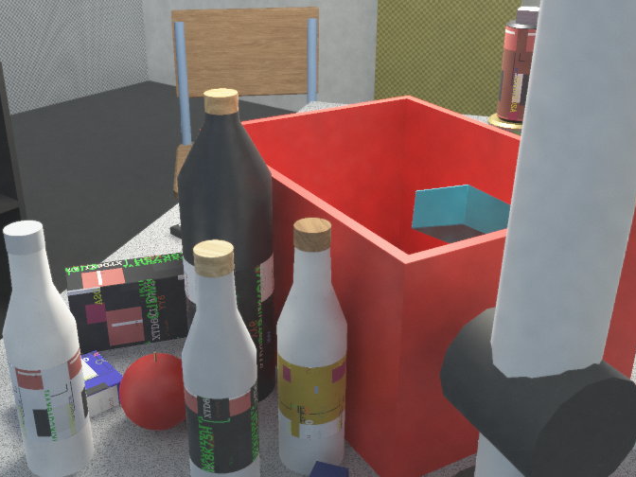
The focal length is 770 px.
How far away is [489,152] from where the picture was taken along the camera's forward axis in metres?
0.906

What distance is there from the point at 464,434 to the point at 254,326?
21.8 cm

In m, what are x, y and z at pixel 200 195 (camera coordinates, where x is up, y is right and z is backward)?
(0.038, -0.105, -0.683)

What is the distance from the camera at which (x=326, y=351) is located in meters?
0.639

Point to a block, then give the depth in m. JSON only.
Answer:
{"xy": [527, 15], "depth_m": 1.037}

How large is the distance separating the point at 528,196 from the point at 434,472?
32.1 cm

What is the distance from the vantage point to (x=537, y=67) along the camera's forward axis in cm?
45.8

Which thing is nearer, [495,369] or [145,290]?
[495,369]

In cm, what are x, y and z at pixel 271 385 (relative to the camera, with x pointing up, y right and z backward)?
(-15.2, -4.8, -79.7)

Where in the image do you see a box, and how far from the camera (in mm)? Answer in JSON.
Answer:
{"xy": [458, 213], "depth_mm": 724}

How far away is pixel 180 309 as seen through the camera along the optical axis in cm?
87.7

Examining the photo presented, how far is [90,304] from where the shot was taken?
839 millimetres

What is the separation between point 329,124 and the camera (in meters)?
0.974

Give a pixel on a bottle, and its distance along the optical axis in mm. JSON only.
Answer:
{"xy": [235, 216], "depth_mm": 690}

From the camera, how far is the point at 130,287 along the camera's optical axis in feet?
2.775

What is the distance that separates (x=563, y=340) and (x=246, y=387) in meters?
0.246

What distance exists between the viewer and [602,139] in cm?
44.3

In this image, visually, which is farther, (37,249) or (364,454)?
(364,454)

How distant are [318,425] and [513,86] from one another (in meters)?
0.607
